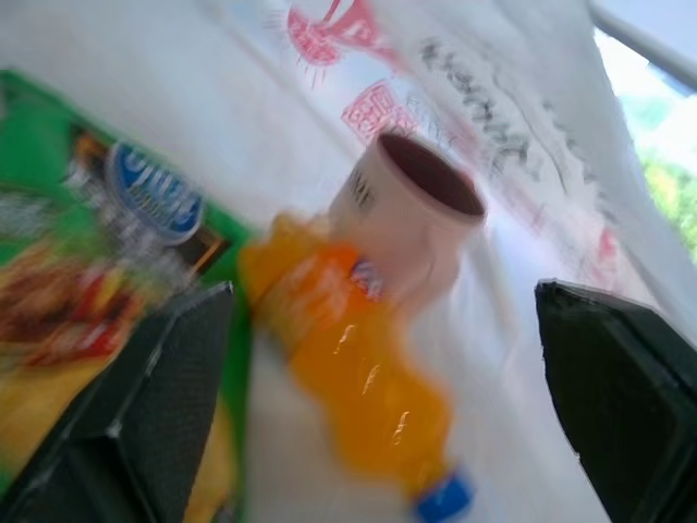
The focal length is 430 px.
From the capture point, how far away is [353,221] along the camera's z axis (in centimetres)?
19.5

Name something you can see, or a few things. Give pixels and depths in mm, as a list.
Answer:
- orange bottle [345,364]: 165 mm
- pale mug [408,207]: 181 mm

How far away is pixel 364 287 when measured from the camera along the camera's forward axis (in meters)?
0.178

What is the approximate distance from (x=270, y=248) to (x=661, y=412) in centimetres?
14.6

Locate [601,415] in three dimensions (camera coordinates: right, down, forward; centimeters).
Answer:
(4.5, 2.7, 7.4)

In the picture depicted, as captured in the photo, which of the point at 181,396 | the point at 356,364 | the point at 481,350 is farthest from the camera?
the point at 481,350

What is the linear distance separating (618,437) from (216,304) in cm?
7.9

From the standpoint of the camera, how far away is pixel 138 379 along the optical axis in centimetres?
6.2

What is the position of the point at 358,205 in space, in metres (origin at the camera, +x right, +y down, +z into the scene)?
(0.007, -0.025, 0.194)

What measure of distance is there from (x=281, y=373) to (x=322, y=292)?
0.040 m

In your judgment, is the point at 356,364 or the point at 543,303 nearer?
the point at 543,303

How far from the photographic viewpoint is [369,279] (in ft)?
0.607

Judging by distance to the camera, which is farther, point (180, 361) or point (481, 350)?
point (481, 350)

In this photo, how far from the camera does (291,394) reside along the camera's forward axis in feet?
0.580

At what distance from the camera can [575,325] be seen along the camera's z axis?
8.3 centimetres

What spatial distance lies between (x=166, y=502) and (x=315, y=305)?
106 mm

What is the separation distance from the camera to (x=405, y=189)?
7.11 inches

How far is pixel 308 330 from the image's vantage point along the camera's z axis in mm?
169
